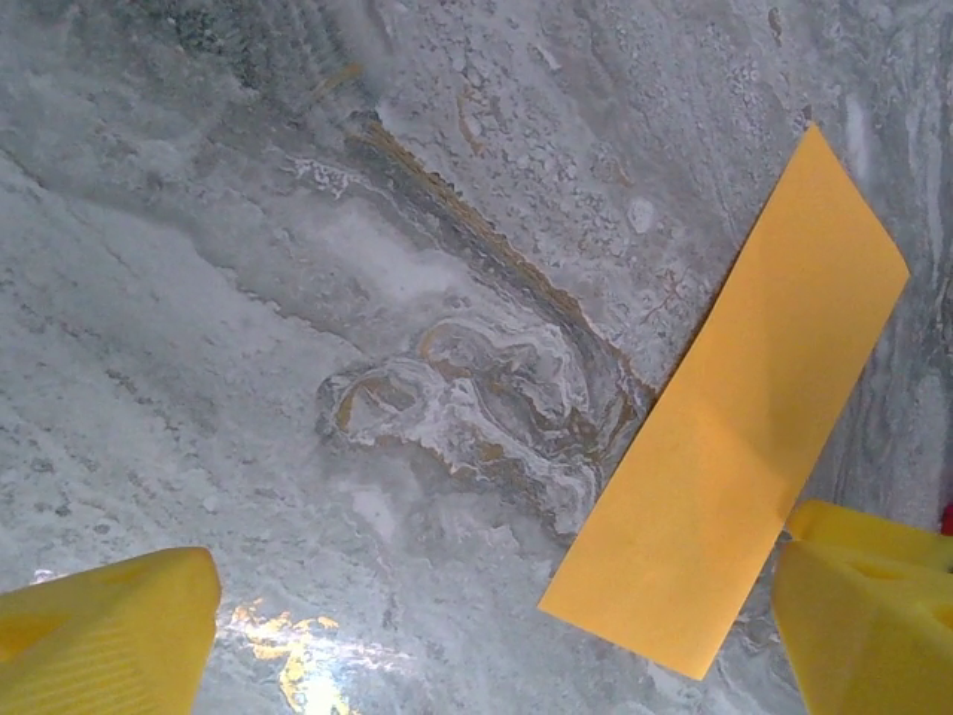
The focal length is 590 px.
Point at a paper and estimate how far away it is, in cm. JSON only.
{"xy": [657, 574], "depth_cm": 21.4}
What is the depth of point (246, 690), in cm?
14.4
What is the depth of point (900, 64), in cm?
22.9
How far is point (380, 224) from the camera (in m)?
0.139
